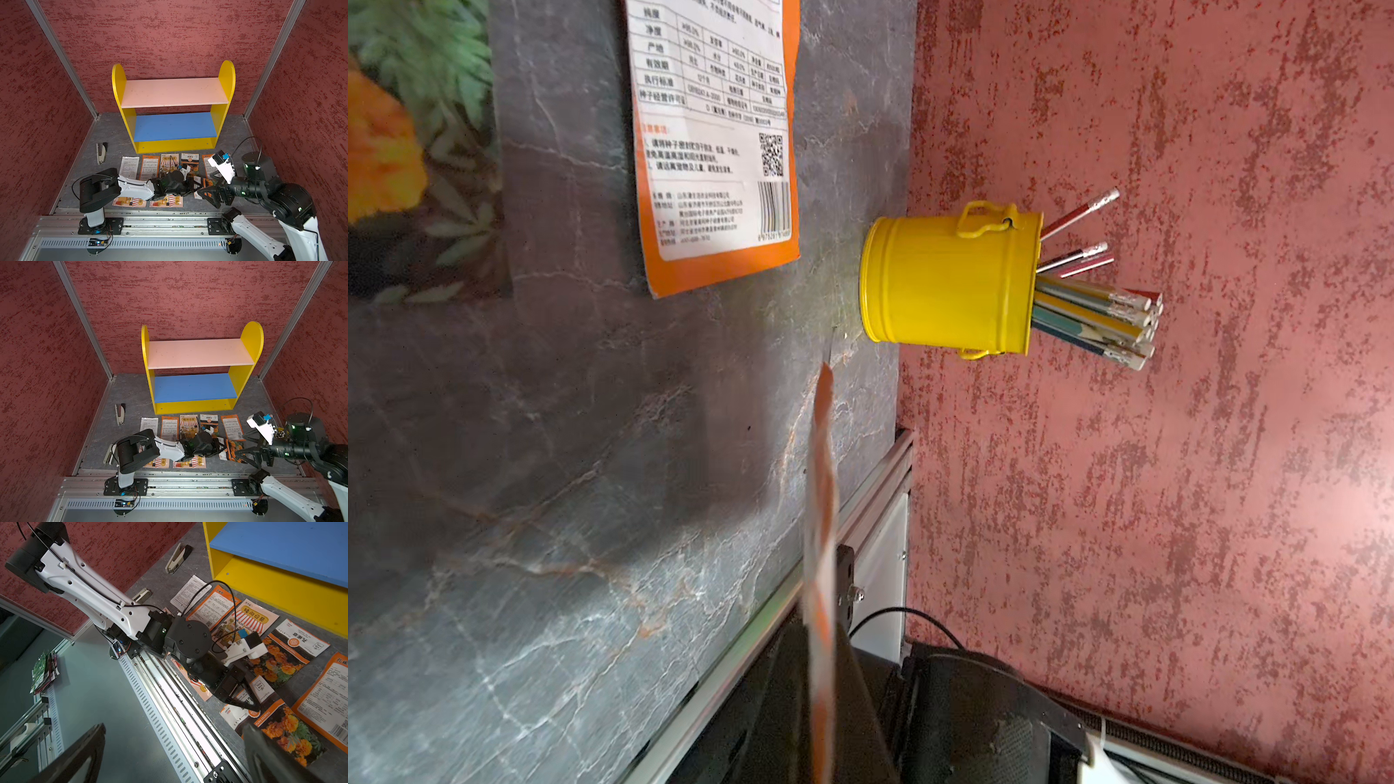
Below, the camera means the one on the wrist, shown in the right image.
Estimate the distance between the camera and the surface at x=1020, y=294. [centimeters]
30.5 centimetres from the camera.
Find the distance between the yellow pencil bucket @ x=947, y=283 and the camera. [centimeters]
I'd estimate 31.8 centimetres.
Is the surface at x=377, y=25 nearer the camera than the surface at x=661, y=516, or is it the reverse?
The surface at x=377, y=25 is nearer the lens.
